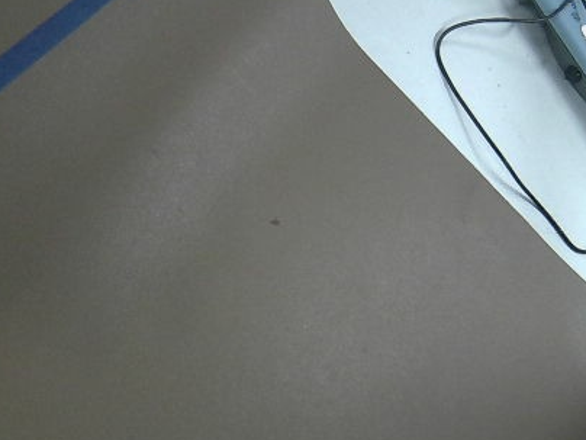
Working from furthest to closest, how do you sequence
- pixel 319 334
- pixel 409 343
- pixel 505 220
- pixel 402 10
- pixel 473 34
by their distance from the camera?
pixel 473 34 > pixel 402 10 > pixel 505 220 > pixel 409 343 > pixel 319 334

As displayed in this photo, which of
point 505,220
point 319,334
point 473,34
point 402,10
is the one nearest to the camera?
point 319,334

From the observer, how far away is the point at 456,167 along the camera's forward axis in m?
0.37

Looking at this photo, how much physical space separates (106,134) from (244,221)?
6.8 cm

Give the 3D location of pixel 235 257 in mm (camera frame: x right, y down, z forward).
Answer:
(-24, 16, 286)

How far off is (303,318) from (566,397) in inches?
6.57

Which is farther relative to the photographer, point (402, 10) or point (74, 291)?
point (402, 10)

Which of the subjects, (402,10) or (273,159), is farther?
(402,10)

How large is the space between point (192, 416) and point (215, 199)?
90 millimetres

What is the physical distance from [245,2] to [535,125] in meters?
0.36

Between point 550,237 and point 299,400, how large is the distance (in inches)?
14.13

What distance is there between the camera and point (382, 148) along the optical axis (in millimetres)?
348

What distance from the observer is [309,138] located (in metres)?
0.33

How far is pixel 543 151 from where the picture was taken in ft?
1.94

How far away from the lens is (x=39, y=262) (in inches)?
9.63

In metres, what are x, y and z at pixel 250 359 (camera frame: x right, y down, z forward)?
(-0.018, 0.057, 0.275)

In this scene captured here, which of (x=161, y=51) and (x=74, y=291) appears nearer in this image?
(x=74, y=291)

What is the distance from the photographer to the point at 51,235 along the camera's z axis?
0.25 metres

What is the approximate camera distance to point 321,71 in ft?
1.12

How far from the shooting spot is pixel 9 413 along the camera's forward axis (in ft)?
0.74

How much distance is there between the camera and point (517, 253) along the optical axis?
37.6 centimetres

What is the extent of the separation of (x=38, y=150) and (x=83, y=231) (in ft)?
0.12

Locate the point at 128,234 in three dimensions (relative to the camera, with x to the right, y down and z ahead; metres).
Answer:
(-0.065, 0.006, 0.265)
